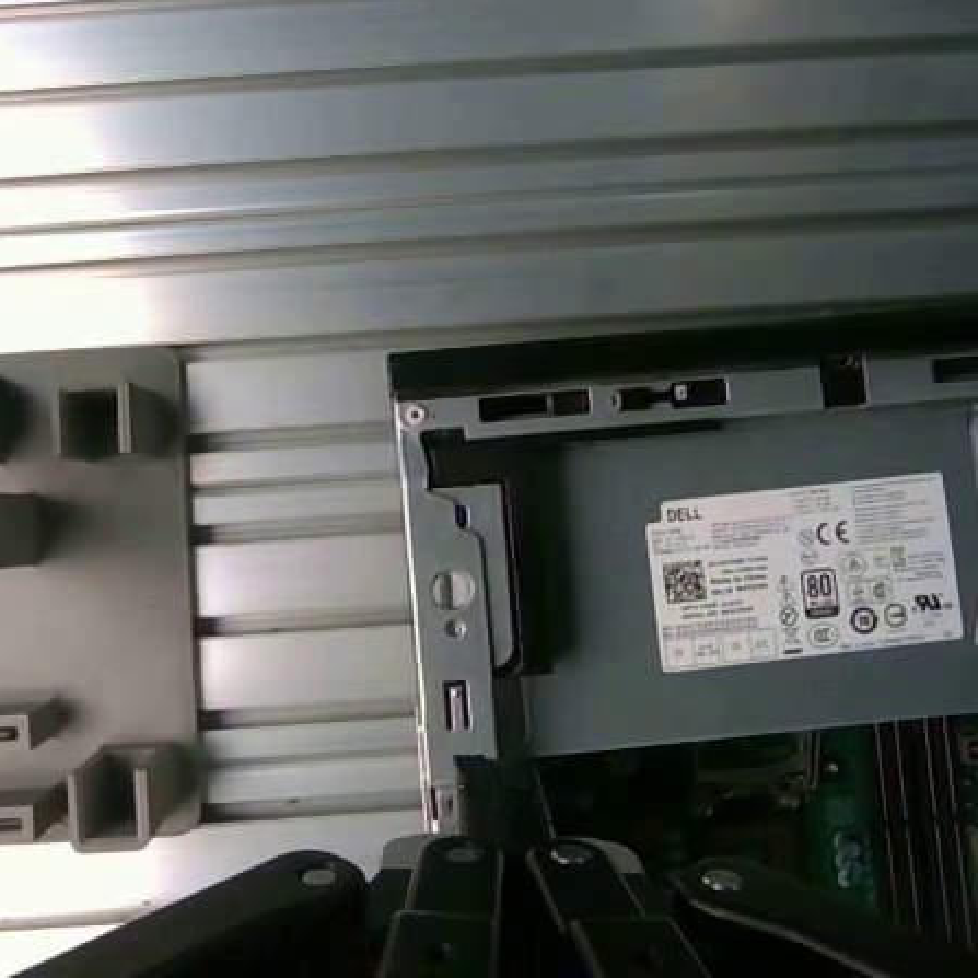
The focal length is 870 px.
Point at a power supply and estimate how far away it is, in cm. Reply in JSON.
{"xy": [769, 587], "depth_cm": 21.6}
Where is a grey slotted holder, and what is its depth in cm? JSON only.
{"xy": [1, 587], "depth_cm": 36.4}
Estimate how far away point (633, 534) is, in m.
0.22
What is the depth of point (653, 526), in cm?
21.6
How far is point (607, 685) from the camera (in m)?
0.21
